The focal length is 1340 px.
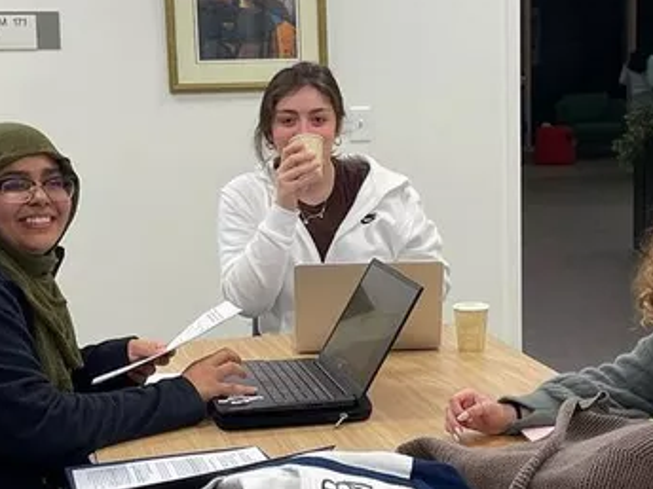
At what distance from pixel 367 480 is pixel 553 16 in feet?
46.1

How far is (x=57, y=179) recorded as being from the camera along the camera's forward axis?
232 centimetres

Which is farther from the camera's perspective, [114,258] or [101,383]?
[114,258]

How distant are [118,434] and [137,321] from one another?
2.37 m

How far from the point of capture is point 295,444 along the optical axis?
2107mm

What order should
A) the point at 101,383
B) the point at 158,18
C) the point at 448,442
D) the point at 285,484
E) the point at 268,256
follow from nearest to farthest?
the point at 285,484 < the point at 448,442 < the point at 101,383 < the point at 268,256 < the point at 158,18

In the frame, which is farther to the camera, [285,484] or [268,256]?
[268,256]

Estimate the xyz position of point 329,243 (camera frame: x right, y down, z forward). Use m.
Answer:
(0.01, 0.00, 3.25)

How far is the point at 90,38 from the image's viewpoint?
4360 mm

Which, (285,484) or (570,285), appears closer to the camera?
(285,484)

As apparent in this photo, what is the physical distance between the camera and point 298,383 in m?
2.41

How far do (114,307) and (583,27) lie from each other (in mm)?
11522

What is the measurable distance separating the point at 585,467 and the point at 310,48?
9.89ft

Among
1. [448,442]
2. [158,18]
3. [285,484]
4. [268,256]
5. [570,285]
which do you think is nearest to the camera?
[285,484]

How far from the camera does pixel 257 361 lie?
2.65 m

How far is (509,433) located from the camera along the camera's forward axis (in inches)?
82.9

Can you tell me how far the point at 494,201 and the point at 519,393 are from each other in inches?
91.8

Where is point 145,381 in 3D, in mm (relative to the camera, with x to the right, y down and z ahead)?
(-344, 263, 2590)

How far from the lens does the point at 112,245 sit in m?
4.47

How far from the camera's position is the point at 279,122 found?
3408mm

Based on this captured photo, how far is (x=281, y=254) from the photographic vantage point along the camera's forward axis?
3115 millimetres

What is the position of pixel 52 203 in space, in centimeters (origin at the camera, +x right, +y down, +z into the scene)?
(-45, -7, 228)

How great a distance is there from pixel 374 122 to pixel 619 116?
35.8ft
